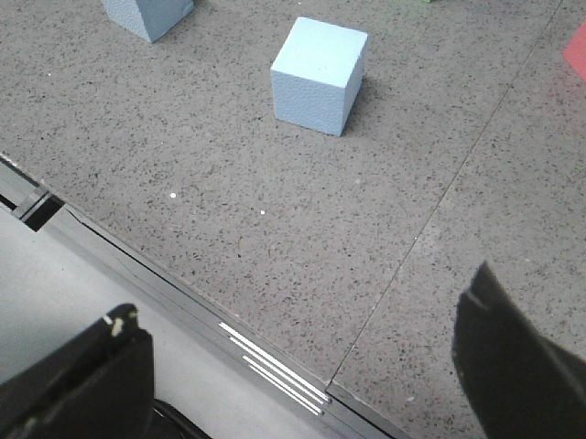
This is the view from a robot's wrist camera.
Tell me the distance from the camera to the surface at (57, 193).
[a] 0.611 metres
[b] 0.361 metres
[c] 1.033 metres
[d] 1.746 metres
b
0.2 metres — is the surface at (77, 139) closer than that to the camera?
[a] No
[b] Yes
a
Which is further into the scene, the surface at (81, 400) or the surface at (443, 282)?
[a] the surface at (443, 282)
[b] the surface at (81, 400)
a
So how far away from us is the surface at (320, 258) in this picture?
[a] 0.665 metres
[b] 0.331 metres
b
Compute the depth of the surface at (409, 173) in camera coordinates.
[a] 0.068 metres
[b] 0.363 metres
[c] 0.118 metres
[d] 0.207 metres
b
